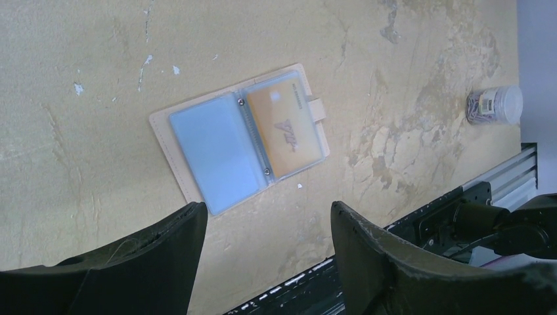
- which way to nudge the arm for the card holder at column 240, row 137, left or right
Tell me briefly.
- Left, I think.
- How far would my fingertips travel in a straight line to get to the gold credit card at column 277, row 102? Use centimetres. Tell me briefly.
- 14.1 centimetres away.
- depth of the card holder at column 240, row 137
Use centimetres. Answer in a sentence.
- I'd say 25.4 centimetres.
